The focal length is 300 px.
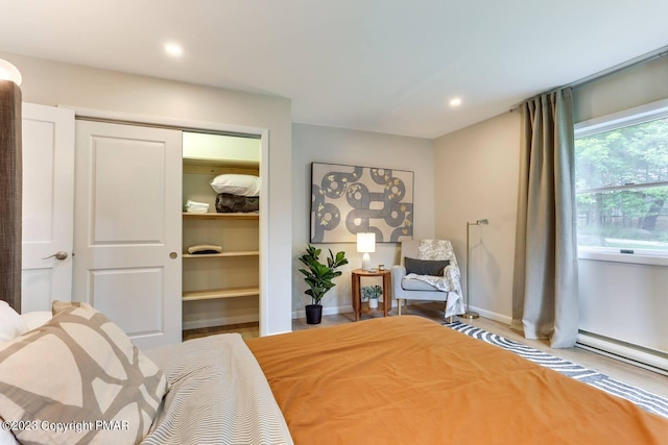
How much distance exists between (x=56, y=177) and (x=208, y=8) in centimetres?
174

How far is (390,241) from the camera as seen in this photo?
438 cm

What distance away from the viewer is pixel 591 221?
2947 millimetres

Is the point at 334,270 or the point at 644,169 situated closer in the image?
the point at 644,169

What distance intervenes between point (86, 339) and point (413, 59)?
2.66 meters

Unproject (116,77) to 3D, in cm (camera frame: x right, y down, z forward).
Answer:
(-184, -123, 257)

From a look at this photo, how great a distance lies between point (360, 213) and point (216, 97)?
88.7 inches

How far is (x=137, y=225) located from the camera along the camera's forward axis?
2668 millimetres

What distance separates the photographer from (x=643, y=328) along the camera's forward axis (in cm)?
251

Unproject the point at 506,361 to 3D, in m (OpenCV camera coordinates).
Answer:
(0.69, 0.56, 1.22)

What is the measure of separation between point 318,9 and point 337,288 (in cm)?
315

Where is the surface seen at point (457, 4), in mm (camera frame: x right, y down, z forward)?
(742, -1309, 1825)

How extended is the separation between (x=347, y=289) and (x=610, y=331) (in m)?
2.71

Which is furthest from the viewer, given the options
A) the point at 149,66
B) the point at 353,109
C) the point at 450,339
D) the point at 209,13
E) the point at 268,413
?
the point at 353,109

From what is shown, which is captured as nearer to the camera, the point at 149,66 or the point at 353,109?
the point at 149,66

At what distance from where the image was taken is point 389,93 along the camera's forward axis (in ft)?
10.1

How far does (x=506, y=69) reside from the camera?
258 cm

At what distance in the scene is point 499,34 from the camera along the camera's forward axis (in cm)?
211

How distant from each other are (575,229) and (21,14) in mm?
4535

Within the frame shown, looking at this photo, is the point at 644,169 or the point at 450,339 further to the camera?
the point at 644,169

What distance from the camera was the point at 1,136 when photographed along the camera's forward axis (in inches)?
49.6

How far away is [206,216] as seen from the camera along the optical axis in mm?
3363

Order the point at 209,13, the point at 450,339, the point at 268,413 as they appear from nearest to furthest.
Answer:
the point at 268,413
the point at 450,339
the point at 209,13
